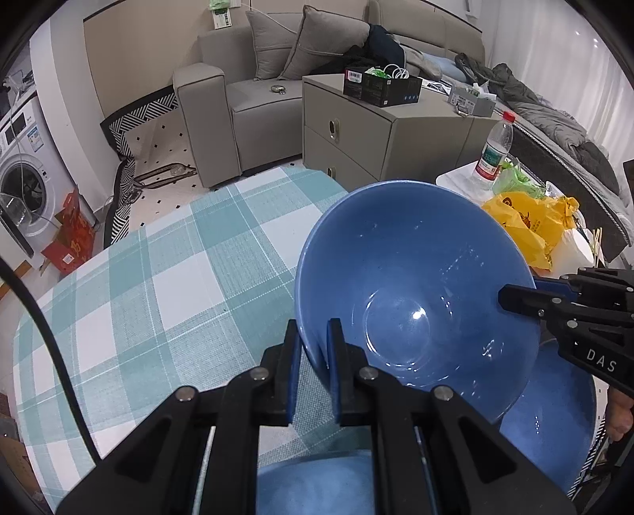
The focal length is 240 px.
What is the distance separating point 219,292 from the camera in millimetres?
240

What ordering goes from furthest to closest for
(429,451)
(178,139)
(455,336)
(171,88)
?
(178,139) > (171,88) > (455,336) > (429,451)

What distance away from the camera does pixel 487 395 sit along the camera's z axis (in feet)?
0.350

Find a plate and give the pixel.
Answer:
(555, 416)

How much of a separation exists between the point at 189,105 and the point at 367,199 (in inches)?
33.91

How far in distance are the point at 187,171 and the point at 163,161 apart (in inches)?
12.09

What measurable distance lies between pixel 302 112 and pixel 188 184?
2.248ft

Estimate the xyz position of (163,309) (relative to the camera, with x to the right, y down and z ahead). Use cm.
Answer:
(-16.6, 5.0, 22.5)

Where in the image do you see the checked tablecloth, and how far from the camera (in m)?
[159, 277], 0.247 m

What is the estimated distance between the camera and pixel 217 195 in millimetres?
326

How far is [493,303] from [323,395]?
159 mm

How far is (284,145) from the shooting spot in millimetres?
1005

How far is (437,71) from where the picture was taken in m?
0.933

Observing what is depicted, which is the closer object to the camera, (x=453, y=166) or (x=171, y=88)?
(x=453, y=166)

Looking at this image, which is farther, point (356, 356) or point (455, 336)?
point (455, 336)

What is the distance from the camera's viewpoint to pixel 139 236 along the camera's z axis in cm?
28.2

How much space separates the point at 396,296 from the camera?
0.187 m

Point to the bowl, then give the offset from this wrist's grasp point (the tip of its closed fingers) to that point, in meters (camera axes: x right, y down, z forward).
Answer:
(416,285), offset (0.084, -0.016, 0.058)

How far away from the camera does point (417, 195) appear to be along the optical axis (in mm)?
165

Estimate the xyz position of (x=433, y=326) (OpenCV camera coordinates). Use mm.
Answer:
(97, 52, 177)
